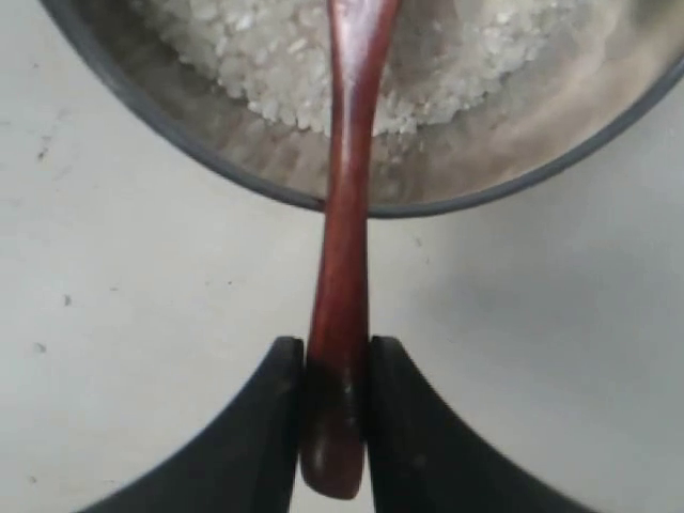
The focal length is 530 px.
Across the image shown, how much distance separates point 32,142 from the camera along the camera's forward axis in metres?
0.148

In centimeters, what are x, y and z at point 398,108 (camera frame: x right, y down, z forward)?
(1.4, -3.0, 12.6)

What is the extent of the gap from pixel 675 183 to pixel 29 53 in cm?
24.1

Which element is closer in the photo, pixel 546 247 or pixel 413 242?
pixel 413 242

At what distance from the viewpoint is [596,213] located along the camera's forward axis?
8.75 inches

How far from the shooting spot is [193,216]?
174 millimetres

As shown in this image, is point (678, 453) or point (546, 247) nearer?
point (546, 247)

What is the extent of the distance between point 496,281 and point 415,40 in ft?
0.449

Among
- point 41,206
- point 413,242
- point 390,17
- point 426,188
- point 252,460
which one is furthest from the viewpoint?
point 413,242

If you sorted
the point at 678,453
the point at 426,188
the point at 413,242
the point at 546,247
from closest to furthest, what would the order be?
the point at 426,188, the point at 413,242, the point at 546,247, the point at 678,453

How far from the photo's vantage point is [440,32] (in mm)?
119

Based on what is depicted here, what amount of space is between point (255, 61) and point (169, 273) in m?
0.097

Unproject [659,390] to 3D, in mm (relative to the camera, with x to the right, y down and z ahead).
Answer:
(190, 93, 316)

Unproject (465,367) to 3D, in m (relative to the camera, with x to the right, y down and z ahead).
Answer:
(0.060, 0.064, 0.255)

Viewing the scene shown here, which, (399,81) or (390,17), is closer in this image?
(390,17)

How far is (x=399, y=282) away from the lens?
0.701ft

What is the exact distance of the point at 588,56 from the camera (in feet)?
0.424

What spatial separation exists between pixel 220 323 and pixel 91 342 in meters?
0.045

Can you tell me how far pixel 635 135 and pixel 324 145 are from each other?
14.6 centimetres

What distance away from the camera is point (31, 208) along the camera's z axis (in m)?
0.158

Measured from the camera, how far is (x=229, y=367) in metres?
0.214

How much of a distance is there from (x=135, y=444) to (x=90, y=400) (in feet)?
0.107

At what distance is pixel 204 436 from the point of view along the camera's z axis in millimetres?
77
